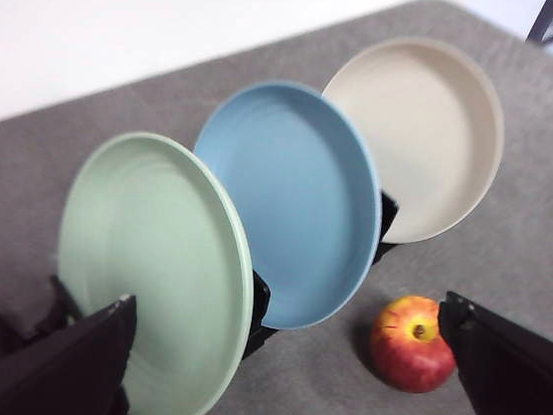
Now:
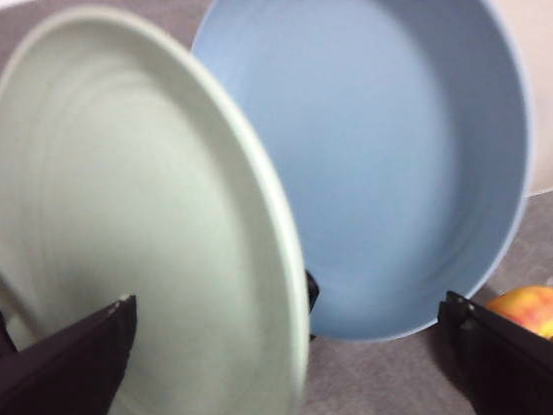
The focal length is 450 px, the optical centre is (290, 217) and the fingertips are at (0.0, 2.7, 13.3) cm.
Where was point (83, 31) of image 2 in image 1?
[134, 142]
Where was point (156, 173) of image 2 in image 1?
[174, 219]
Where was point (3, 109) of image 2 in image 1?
[81, 184]
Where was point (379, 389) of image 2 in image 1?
[314, 368]
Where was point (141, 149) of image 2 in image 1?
[166, 206]
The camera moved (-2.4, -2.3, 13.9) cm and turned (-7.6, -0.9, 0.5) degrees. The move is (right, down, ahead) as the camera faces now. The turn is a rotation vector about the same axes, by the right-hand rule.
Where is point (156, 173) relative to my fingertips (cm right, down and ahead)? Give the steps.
Same point in image 1: (174, 219)
Lens distortion: small
Corrected for the turn = (174, 219) rotated by (7.6, 0.9, -0.5) degrees = (180, 160)
Shift in x = 180 − 156 = 24 px
Pixels from centre = 180 − 290 = -110 px
Depth = (focal length × move right − pixels from centre × move ahead) / shift = (450 × (-2.4) − (-110) × 13.9) / 24 = (-1080 − (-1529)) / 24 = 449 / 24 = 18.7 cm
Right of the camera = (x − centre x) × depth / focal length = (156 − 290) × 18.7 / 450 = -5.6 cm
Down from the camera = (y − centre y) × depth / focal length = (173 − 217) × 18.7 / 450 = -1.8 cm
From the fingertips = (right, down, depth) − fingertips = (-5.6, -1.8, 18.7) − (0.0, 2.7, 13.3) = (-5.6, -4.5, 5.4) cm
Between the fingers? no
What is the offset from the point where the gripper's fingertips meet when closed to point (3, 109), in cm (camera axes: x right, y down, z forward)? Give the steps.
Same point in image 1: (81, 184)
Lens distortion: small
Corrected for the turn = (81, 184) rotated by (7.6, 0.9, -0.5) degrees = (85, 125)
Shift in x = 85 − 3 = 82 px
Pixels from centre = 85 − 290 = -205 px
Depth = (focal length × move right − pixels from centre × move ahead) / shift = (450 × (-2.4) − (-205) × 13.9) / 82 = (-1080 − (-2849.5)) / 82 = 1769.5 / 82 = 21.6 cm
Right of the camera = (x − centre x) × depth / focal length = (3 − 290) × 21.6 / 450 = -13.8 cm
Down from the camera = (y − centre y) × depth / focal length = (109 − 217) × 21.6 / 450 = -5.2 cm
From the fingertips = (right, down, depth) − fingertips = (-13.8, -5.2, 21.6) − (0.0, 2.7, 13.3) = (-13.8, -7.9, 8.3) cm
Between the fingers? no
